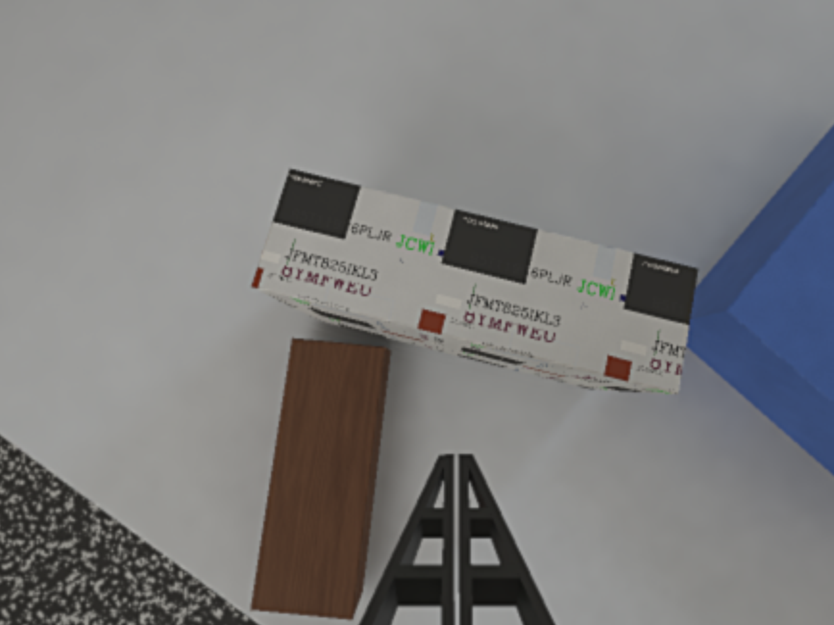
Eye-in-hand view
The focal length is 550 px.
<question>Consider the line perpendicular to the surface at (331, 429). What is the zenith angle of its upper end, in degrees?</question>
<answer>0</answer>
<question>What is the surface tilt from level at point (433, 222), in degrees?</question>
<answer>0</answer>
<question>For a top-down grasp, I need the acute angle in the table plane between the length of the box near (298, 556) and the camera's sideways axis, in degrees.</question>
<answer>84</answer>
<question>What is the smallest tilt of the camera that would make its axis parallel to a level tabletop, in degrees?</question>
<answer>83</answer>
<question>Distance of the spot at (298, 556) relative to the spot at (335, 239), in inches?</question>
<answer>6</answer>
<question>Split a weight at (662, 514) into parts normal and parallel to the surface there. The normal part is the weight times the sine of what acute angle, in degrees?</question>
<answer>90</answer>
